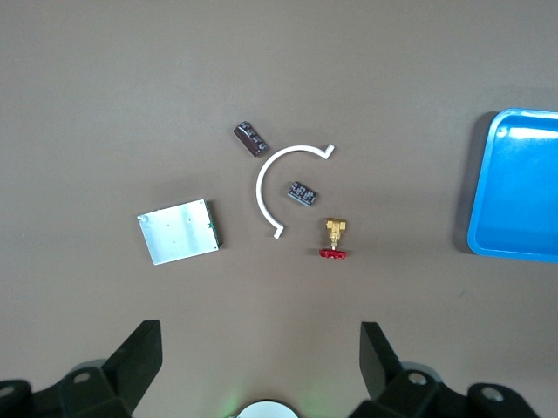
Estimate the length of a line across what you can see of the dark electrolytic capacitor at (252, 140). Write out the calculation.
Physical size ≈ 6.5 cm
Edges: (239, 124), (263, 153)
Size in pixels = √((263 − 239)² + (153 − 124)²) = 38 px
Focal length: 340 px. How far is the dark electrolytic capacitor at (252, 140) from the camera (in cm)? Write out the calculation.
Distance = focal length × physical size ÷ size in pixels = 340 × 6.5 ÷ 38 = 58.2 cm
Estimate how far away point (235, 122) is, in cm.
61.8
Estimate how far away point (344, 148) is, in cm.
62.1
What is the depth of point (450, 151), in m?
0.61
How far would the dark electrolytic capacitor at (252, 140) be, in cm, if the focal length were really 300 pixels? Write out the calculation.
Distance = focal length × physical size ÷ size in pixels = 300 × 6.5 ÷ 38 = 51.3 cm
